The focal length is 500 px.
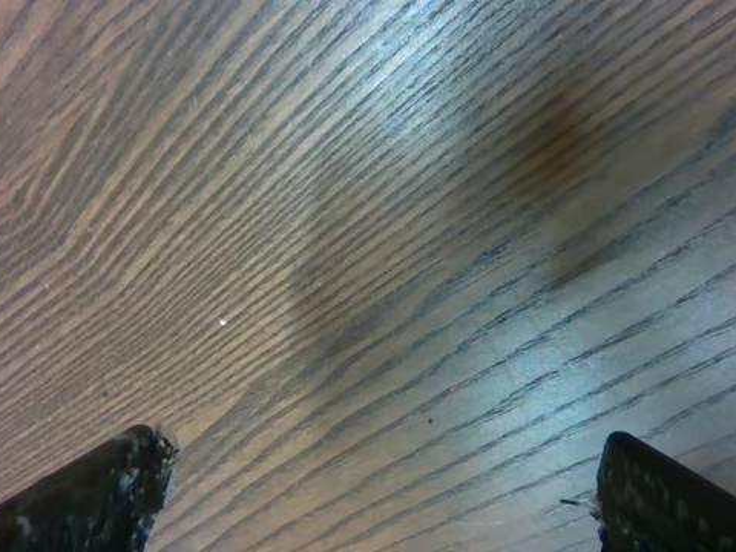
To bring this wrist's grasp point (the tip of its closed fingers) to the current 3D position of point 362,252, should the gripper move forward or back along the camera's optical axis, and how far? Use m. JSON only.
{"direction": "forward", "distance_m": 0.041}

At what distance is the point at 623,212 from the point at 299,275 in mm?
86

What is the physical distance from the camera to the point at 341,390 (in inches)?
6.13

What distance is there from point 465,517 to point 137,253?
135 mm

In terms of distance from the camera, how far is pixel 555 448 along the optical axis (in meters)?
0.144

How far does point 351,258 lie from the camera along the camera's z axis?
5.41 inches

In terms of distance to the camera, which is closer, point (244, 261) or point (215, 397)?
point (244, 261)

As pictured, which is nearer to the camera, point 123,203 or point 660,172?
point 660,172

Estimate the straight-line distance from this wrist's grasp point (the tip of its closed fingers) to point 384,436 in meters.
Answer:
0.066

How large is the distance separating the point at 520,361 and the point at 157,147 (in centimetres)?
11.7

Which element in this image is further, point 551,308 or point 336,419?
point 336,419

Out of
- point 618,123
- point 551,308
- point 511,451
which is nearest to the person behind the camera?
point 618,123

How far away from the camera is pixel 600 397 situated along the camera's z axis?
13.4 cm

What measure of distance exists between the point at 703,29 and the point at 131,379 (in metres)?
0.191

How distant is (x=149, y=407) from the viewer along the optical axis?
180 millimetres

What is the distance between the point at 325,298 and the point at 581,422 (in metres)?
0.081

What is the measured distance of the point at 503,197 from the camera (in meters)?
0.120

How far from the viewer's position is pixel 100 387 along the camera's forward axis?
18.2 cm

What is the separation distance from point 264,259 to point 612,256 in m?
0.093

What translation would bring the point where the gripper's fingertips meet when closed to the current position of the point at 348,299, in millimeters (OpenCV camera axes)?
(-9, -28, 48)

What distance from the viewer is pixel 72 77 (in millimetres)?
137

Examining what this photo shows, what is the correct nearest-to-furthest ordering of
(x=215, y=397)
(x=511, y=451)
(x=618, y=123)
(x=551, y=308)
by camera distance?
1. (x=618, y=123)
2. (x=551, y=308)
3. (x=511, y=451)
4. (x=215, y=397)

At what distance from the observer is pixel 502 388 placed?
0.141 metres

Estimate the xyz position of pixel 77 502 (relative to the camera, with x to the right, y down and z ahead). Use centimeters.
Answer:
(-4.1, 3.2, 7.2)

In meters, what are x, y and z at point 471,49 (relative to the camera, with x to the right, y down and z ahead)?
(0.023, -0.051, 0.110)

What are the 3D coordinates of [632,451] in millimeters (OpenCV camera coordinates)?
(45, 30, 82)

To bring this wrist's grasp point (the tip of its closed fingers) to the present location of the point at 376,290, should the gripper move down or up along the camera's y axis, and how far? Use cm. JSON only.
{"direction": "up", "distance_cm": 3.0}
